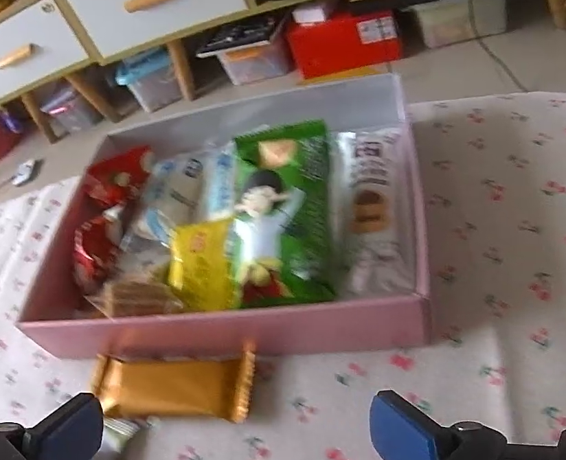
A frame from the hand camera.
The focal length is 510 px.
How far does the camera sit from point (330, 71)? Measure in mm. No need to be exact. approx. 1053 millimetres
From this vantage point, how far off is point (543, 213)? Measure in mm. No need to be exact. approx. 284 millimetres
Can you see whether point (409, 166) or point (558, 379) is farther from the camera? point (409, 166)
